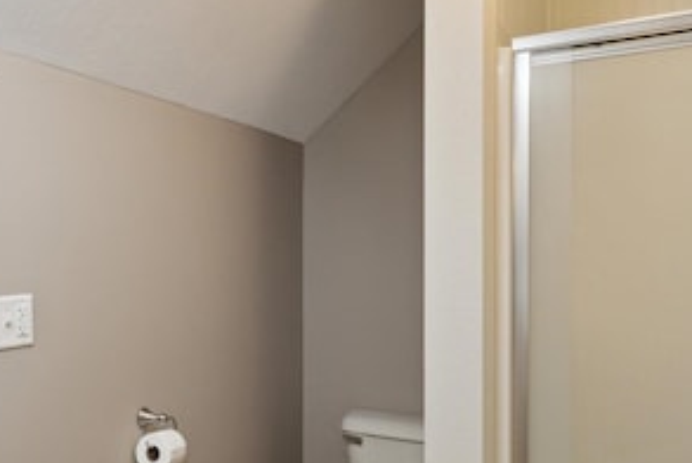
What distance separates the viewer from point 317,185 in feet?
10.0

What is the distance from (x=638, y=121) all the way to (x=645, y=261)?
0.32 meters

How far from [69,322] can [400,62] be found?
1.71 meters

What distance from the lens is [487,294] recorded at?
181 cm

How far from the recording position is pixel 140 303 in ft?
6.88

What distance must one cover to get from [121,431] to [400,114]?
1616 millimetres

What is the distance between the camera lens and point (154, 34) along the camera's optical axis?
198 cm

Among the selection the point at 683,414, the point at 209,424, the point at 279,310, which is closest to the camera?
the point at 683,414

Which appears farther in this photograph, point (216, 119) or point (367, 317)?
point (367, 317)

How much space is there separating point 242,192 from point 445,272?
106cm

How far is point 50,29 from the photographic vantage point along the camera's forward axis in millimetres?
1695

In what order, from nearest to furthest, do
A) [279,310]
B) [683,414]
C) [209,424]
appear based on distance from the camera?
[683,414], [209,424], [279,310]

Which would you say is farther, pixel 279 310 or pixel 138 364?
pixel 279 310

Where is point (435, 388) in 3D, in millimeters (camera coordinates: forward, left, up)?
(1792, -199, -374)

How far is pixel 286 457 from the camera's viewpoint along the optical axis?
2.91m

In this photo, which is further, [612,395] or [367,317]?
[367,317]

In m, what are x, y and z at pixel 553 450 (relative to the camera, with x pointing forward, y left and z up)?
(1.86, -0.48, -0.53)

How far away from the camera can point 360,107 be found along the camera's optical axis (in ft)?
9.86

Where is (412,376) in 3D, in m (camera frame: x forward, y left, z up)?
(2.90, -0.23, -0.56)

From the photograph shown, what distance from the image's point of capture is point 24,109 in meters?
1.69

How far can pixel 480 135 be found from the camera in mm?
1796

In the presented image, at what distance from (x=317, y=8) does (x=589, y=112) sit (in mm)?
943

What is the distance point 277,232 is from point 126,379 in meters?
1.01
